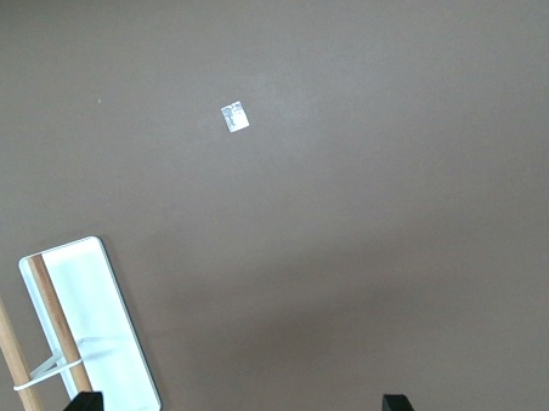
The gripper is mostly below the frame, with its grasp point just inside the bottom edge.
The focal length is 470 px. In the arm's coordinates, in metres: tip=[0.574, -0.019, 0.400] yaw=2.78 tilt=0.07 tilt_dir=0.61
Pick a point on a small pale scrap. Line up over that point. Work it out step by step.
Small pale scrap: at (235, 112)
Spot straight below the gripper: (279, 227)
Offset right in the image ≈ -0.050 m
Offset up in the image ≈ 0.138 m
Image right, in the arm's axes = (cos(yaw), sin(yaw)) = (cos(2.78), sin(2.78)) = (-0.935, 0.354)
Image up, in the arm's axes = (-sin(yaw), cos(yaw)) = (-0.354, -0.935)
Move = offset right * image right + offset up * image up = -0.050 * (-0.935, 0.354) + 0.138 * (-0.354, -0.935) = (-0.002, -0.147) m
Goal = tip + move = (0.574, -0.019) + (-0.002, -0.147) = (0.572, -0.166) m
Distance to move = sqrt((-0.002)^2 + (-0.147)^2) = 0.147 m
Lined up before moving (within 0.02 m)? 0.147 >= 0.02, so no
